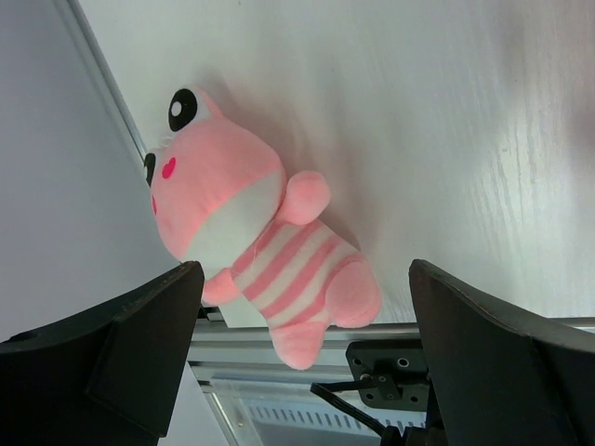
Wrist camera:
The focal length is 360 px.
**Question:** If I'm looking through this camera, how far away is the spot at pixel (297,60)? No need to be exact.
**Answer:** ~0.24 meters.

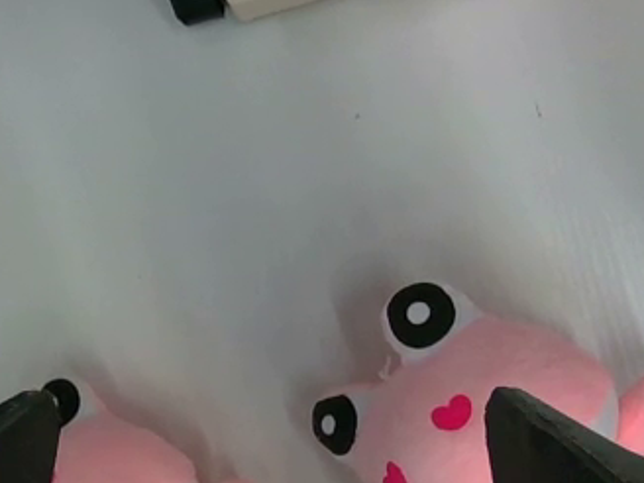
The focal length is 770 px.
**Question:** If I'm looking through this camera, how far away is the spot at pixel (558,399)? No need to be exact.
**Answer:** ~0.29 meters.

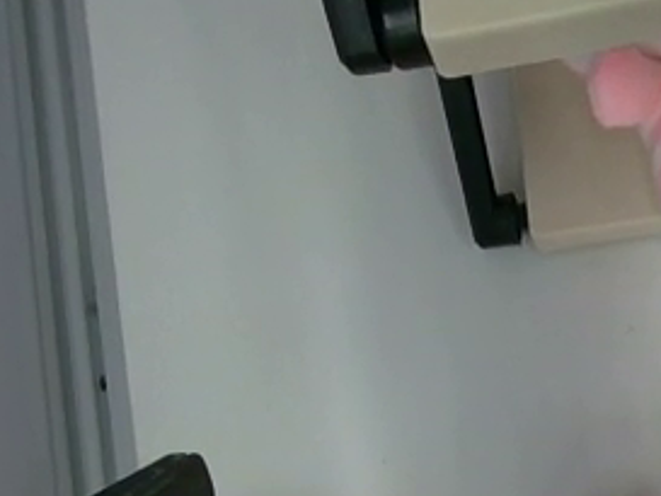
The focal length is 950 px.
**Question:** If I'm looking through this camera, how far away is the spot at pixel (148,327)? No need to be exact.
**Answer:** ~0.53 meters.

